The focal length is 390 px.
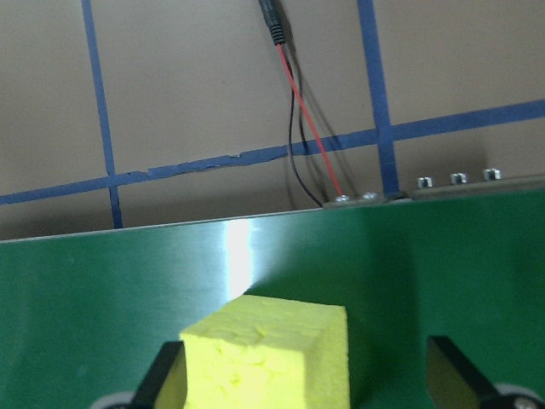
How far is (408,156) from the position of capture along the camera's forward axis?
230mm

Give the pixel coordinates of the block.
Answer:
[268, 353]

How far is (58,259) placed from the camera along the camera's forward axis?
0.251 m

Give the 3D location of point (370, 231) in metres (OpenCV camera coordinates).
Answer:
(0.042, 0.012, 0.173)

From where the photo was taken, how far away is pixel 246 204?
0.898 feet

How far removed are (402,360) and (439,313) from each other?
0.027 metres

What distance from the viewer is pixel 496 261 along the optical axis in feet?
0.508

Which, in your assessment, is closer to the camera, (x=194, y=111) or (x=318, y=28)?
(x=318, y=28)

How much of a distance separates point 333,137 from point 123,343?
0.178 m

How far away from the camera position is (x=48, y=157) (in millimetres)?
347

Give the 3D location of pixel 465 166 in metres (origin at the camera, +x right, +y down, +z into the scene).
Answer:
(0.105, -0.021, 0.218)

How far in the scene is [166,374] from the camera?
0.400 ft

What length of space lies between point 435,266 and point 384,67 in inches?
4.84

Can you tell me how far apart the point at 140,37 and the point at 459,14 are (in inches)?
8.53

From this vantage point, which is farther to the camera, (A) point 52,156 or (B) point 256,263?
(A) point 52,156

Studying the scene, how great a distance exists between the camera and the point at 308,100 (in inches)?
9.73

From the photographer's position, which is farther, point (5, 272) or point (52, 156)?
point (52, 156)

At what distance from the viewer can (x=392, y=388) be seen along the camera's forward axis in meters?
0.176
